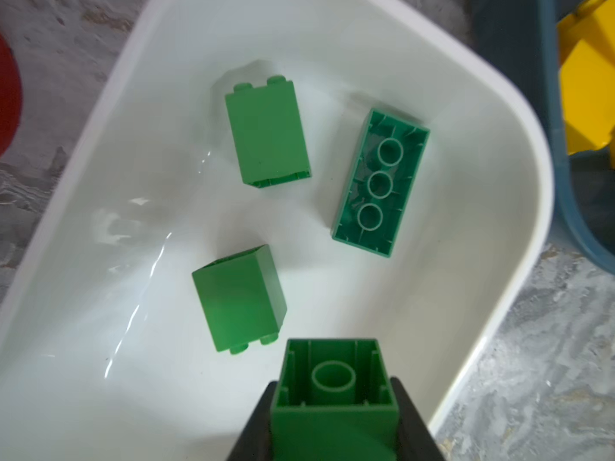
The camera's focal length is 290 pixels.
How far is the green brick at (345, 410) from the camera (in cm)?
7.3
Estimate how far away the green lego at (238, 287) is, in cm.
13.3
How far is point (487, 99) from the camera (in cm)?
11.0
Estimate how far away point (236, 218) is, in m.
0.164
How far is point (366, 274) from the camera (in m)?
0.170
